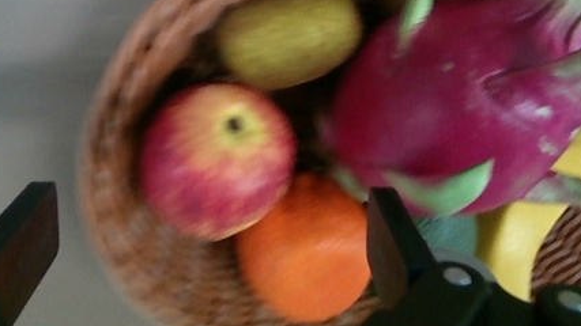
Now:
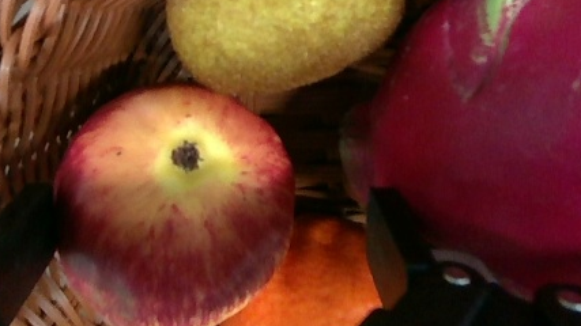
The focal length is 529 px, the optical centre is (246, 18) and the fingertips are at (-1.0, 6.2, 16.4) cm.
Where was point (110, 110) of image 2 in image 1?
[187, 94]
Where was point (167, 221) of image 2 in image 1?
[219, 161]
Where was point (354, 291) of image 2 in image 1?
[328, 210]
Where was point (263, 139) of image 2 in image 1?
[278, 119]
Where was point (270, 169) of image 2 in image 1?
[282, 136]
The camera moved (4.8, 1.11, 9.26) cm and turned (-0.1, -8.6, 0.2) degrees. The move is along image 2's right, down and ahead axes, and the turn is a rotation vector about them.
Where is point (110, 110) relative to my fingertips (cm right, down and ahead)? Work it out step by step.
In image 1: (187, 94)
Lens distortion: small
With the camera's turn undone = (187, 94) rotated by (0.1, 8.6, -0.2) degrees = (267, 93)
Disparity in x = 267 - 110 = 157 px
Pixels from centre = 267 - 246 = 21 px
Depth = (focal length * move right - pixels from centre * move ahead) / disparity = (529 * 4.8 - 21 * 9.26) / 157 = (2539.2 - 194.46) / 157 = 2344.74 / 157 = 14.9 cm
Right of the camera = (x - centre x) * depth / focal length = (110 - 246) * 14.9 / 529 = -3.8 cm
Down from the camera = (y - centre y) * depth / focal length = (110 - 18) * 14.9 / 529 = 2.6 cm
From the fingertips = (right, down, depth) - fingertips = (-3.8, 2.6, 14.9) - (-1.0, 6.2, 16.4) = (-2.8, -3.6, -1.5) cm
Between the fingers? no
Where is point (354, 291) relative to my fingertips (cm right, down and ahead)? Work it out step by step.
In image 1: (328, 210)
Lens distortion: small
With the camera's turn undone = (328, 210) rotated by (0.1, 8.6, -0.2) degrees = (413, 215)
Disparity in y = 215 - 291 = -76 px
Pixels from centre = 215 - 18 = 197 px
Depth = (focal length * move down - pixels from centre * move ahead) / disparity = (529 * 1.11 - 197 * 9.26) / (-76) = (587.19 - 1824.22) / (-76) = -1237.03 / (-76) = 16.3 cm
Right of the camera = (x - centre x) * depth / focal length = (354 - 246) * 16.3 / 529 = 3.3 cm
Down from the camera = (y - centre y) * depth / focal length = (291 - 18) * 16.3 / 529 = 8.4 cm
From the fingertips = (right, down, depth) - fingertips = (3.3, 8.4, 16.3) - (-1.0, 6.2, 16.4) = (4.3, 2.2, -0.1) cm
Between the fingers? no
